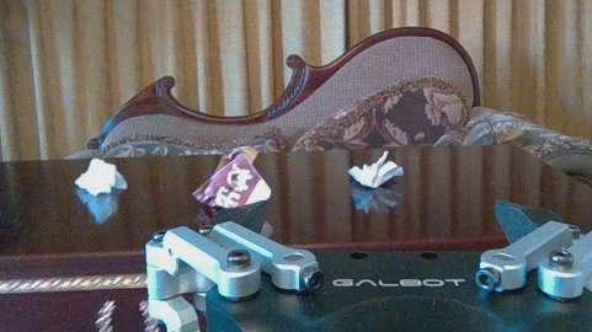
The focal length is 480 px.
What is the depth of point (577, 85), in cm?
279.2
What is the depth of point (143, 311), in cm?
53.0
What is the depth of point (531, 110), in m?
2.76
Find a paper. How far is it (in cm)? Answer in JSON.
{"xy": [373, 175], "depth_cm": 70.8}
